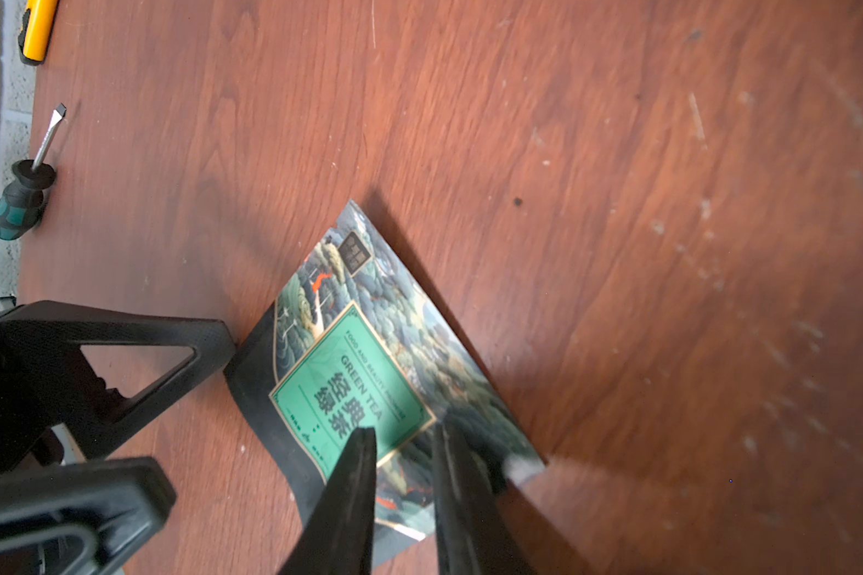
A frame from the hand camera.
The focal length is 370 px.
[INFO] the teal screwdriver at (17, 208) forward distance from tips along the gripper's axis: 23.6 cm
[INFO] gripper move toward the yellow knife: 30.3 cm to the left, 11.7 cm up, 28.9 cm forward
[INFO] L/R of the teal screwdriver w.r.t. gripper: Left
